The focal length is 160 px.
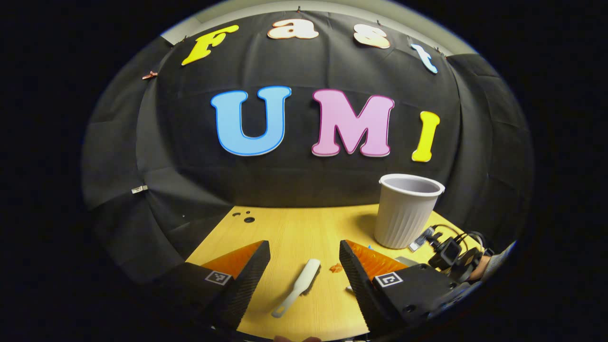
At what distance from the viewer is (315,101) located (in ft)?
1.809

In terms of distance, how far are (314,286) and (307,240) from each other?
21.6 centimetres

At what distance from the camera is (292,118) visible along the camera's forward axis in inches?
22.76

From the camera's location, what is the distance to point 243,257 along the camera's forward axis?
0.105 m

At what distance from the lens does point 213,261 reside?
0.296ft

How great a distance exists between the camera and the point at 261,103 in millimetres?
541

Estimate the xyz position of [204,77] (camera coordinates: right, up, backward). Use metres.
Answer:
(-0.475, 0.544, -0.464)

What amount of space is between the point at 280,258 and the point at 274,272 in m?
0.065

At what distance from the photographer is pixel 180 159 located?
0.595 meters

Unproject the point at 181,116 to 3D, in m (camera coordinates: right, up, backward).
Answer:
(-0.593, 0.339, -0.516)

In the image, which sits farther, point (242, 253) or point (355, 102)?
point (355, 102)

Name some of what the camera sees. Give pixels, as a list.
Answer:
- broom [297,288]

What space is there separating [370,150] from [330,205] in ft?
1.140

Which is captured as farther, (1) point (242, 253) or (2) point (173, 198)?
(2) point (173, 198)

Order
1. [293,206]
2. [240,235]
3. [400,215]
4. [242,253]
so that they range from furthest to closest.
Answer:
[293,206] → [240,235] → [400,215] → [242,253]

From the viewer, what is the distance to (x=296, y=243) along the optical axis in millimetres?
494

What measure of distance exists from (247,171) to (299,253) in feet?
1.451

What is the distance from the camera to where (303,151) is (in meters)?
0.630
